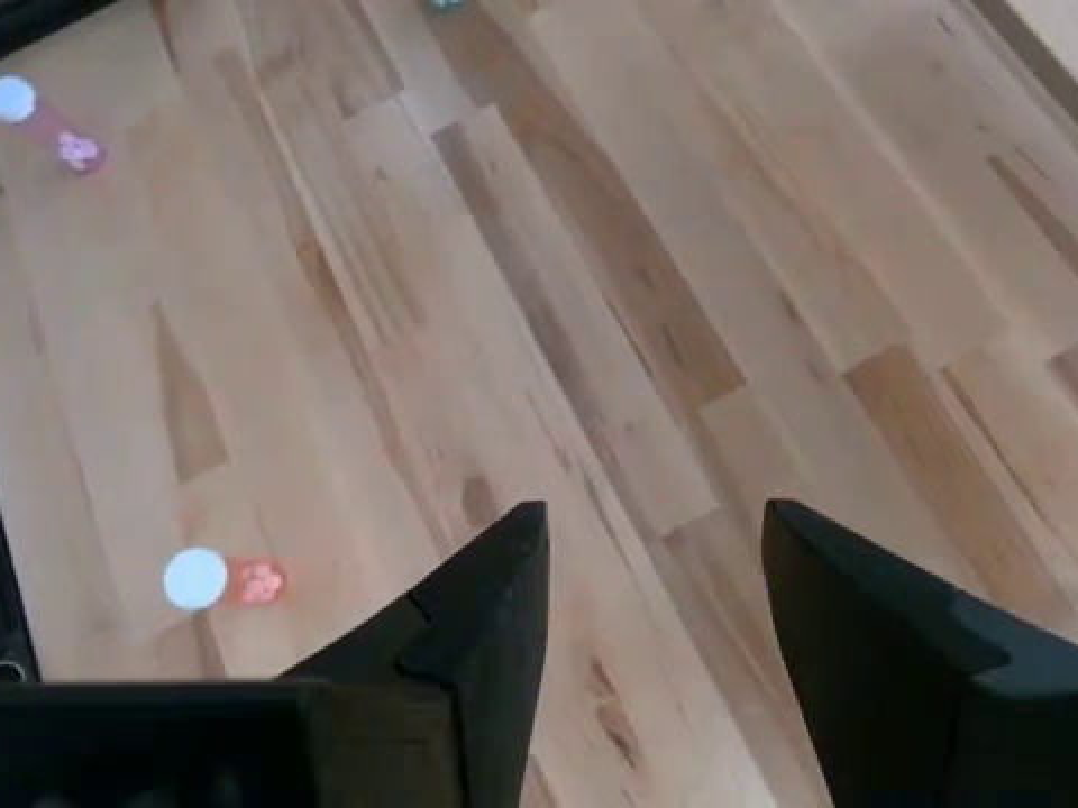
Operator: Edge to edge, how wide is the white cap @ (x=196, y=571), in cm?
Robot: About 2.9 cm.
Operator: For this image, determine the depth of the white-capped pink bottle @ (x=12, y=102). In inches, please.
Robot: Roughly 15.7 in from the viewpoint.
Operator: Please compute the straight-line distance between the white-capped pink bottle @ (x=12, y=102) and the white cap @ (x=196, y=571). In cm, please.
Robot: The distance is about 29.5 cm.
